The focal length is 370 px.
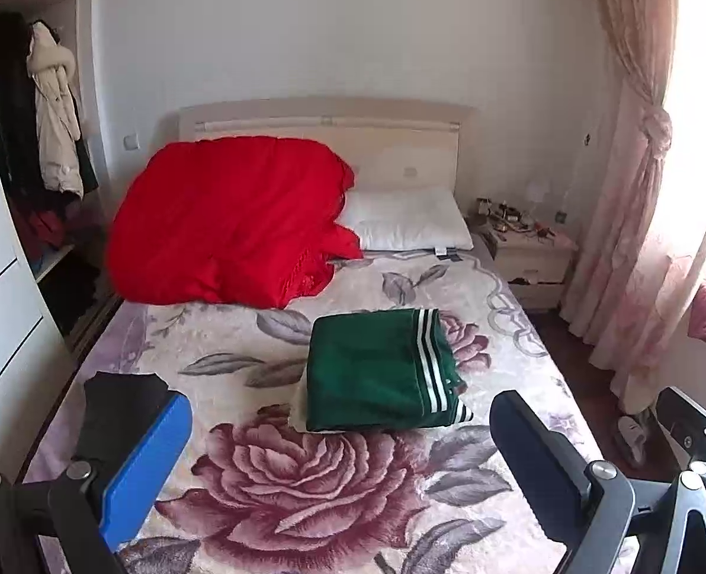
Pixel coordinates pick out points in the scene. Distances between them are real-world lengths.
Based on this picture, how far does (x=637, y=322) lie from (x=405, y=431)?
1204 millimetres

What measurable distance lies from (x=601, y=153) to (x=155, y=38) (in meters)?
2.344

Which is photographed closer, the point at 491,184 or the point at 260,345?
the point at 260,345

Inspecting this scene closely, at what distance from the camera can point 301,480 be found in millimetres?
659

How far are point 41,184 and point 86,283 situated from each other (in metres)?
0.692

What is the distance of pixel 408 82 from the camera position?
4.914 feet

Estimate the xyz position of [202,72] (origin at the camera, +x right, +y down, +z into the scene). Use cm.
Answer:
(-73.7, -107.0, 146.5)

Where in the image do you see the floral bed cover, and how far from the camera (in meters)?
(313, 482), 0.656 meters

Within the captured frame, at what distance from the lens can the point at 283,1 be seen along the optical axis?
1.286 meters

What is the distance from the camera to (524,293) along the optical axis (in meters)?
1.695

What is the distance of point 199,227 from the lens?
1.160 m

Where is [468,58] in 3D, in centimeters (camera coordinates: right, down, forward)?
(56.3, -108.1, 141.8)

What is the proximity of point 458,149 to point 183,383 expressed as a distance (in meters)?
1.536

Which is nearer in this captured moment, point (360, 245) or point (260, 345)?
point (260, 345)

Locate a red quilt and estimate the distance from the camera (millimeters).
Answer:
(230,221), 1179 millimeters

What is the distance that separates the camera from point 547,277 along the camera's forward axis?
1.663 m

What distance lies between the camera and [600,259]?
1.406 metres

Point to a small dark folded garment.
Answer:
[375,372]

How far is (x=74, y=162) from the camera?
1342mm

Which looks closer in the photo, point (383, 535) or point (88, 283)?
point (383, 535)
